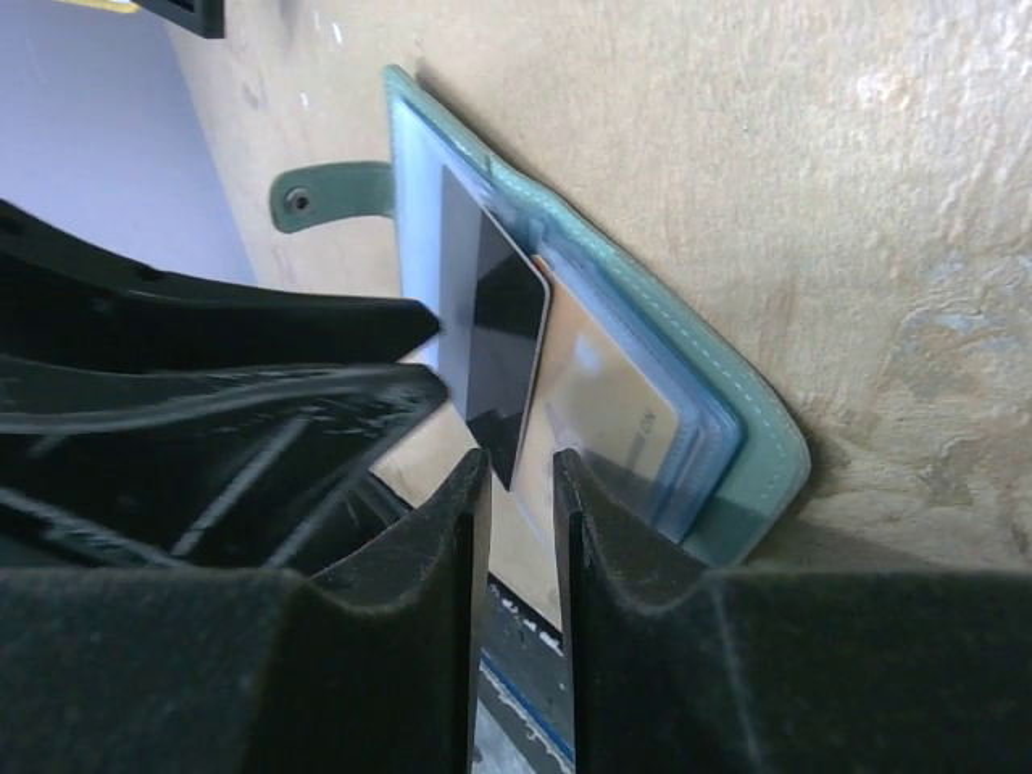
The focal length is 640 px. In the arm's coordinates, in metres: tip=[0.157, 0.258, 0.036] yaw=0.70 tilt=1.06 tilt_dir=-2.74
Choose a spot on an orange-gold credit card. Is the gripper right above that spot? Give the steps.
Orange-gold credit card: at (597, 407)
Going straight down, the gripper lands at: (575, 441)
Offset right in the image ~ 0.008 m
Offset up in the image ~ 0.016 m
Image right, in the arm's axes = (cos(yaw), sin(yaw)) = (cos(0.70), sin(0.70)) = (0.765, 0.644)
Image up, in the arm's axes = (-sin(yaw), cos(yaw)) = (-0.644, 0.765)
Move = offset right * image right + offset up * image up = 0.008 * (0.765, 0.644) + 0.016 * (-0.644, 0.765) = (-0.004, 0.017) m
Goal = tip + move = (0.157, 0.258) + (-0.004, 0.017) = (0.153, 0.275) m
Distance to move = sqrt((-0.004)**2 + 0.017**2) = 0.017 m
Lined up (within 0.02 m)? 0.017 < 0.02, so yes
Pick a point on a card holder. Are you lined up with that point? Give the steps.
Card holder: at (768, 471)
Going straight down, the gripper lands at: (575, 441)
Offset right in the image ~ 0.049 m
Offset up in the image ~ 0.025 m, ignoring height (the point only appears below the landing spot because of the viewpoint)
Image right, in the arm's axes = (cos(yaw), sin(yaw)) = (cos(0.70), sin(0.70)) = (0.765, 0.644)
Image up, in the arm's axes = (-sin(yaw), cos(yaw)) = (-0.644, 0.765)
Move = offset right * image right + offset up * image up = 0.049 * (0.765, 0.644) + 0.025 * (-0.644, 0.765) = (0.021, 0.051) m
Goal = tip + move = (0.157, 0.258) + (0.021, 0.051) = (0.178, 0.309) m
Distance to move = sqrt(0.021**2 + 0.051**2) = 0.055 m
Lined up (within 0.02 m)? 0.055 >= 0.02, so no
